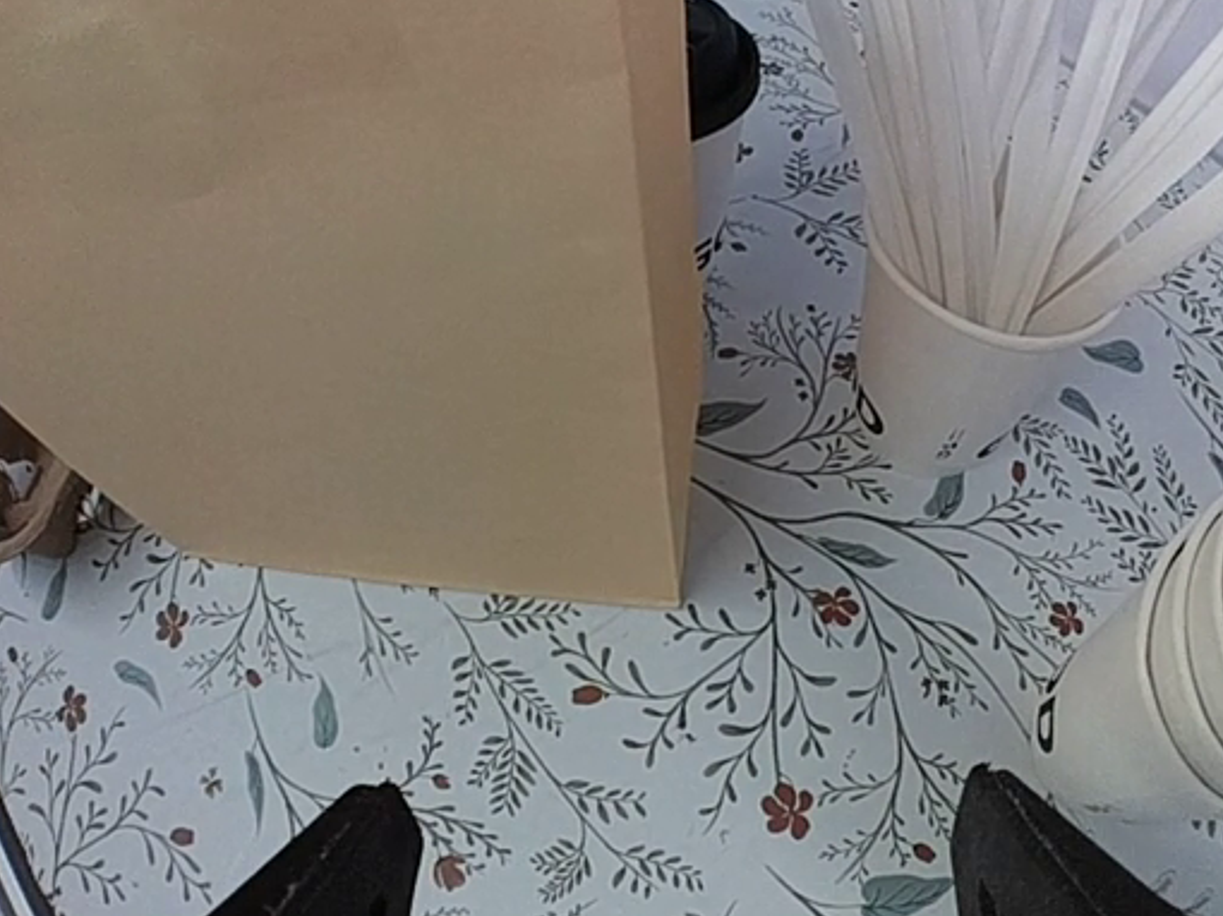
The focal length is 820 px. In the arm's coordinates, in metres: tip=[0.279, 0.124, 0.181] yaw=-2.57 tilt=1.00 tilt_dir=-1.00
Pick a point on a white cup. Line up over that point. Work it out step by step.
White cup: pixel (948, 384)
Spot straight below the gripper: (687, 852)
Offset right in the image ≈ 0.086 m
Offset up in the image ≈ 0.129 m
Image right, in the arm's axes = (cos(yaw), sin(yaw)) = (cos(-2.57), sin(-2.57)) = (-0.841, -0.541)
Image up, in the arm's axes = (-sin(yaw), cos(yaw)) = (0.541, -0.841)
Move = offset right × image right + offset up × image up = 0.086 × (-0.841, -0.541) + 0.129 × (0.541, -0.841) = (-0.003, -0.155) m
Goal = tip + move = (0.279, 0.124) + (-0.003, -0.155) = (0.276, -0.031) m
Length of the move = √((-0.003)² + (-0.155)²) = 0.155 m
Lined up before moving (within 0.02 m)? 0.155 ≥ 0.02, so no
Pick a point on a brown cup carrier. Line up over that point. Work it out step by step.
Brown cup carrier: pixel (1, 499)
Spot straight below the gripper: (687, 852)
Offset right in the image ≈ -0.332 m
Offset up in the image ≈ 0.128 m
Image right, in the arm's axes = (cos(yaw), sin(yaw)) = (cos(-2.57), sin(-2.57)) = (-0.841, -0.541)
Image up, in the arm's axes = (-sin(yaw), cos(yaw)) = (0.541, -0.841)
Move = offset right × image right + offset up × image up = -0.332 × (-0.841, -0.541) + 0.128 × (0.541, -0.841) = (0.348, 0.072) m
Goal = tip + move = (0.279, 0.124) + (0.348, 0.072) = (0.627, 0.196) m
Length of the move = √(0.348² + 0.072²) = 0.355 m
Lined up before moving (within 0.02 m)? 0.355 ≥ 0.02, so no
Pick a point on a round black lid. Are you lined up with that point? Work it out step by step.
Round black lid: pixel (720, 49)
Spot straight below the gripper: (687, 852)
Offset right in the image ≈ 0.020 m
Offset up in the image ≈ 0.244 m
Image right, in the arm's axes = (cos(yaw), sin(yaw)) = (cos(-2.57), sin(-2.57)) = (-0.841, -0.541)
Image up, in the arm's axes = (-sin(yaw), cos(yaw)) = (0.541, -0.841)
Move = offset right × image right + offset up × image up = 0.020 × (-0.841, -0.541) + 0.244 × (0.541, -0.841) = (0.115, -0.216) m
Goal = tip + move = (0.279, 0.124) + (0.115, -0.216) = (0.394, -0.092) m
Length of the move = √(0.115² + (-0.216)²) = 0.245 m
Lined up (within 0.02 m)? 0.245 ≥ 0.02, so no
